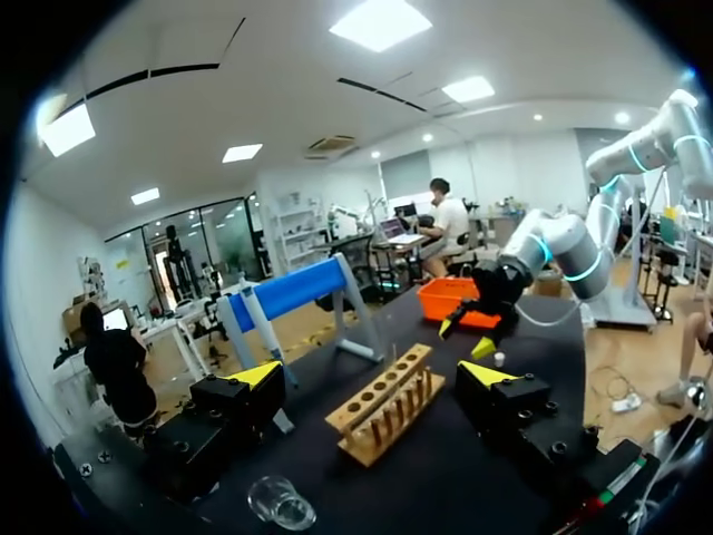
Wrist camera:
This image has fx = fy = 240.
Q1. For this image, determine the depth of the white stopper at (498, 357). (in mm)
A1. 438 millimeters.

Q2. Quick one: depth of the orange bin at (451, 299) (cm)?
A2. 63.6 centimeters.

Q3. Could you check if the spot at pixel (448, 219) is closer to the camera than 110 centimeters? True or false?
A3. False.

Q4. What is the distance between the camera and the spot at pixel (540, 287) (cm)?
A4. 188.2 centimeters.

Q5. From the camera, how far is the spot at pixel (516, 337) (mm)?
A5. 519 millimeters.

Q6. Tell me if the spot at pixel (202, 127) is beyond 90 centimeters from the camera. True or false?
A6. True.

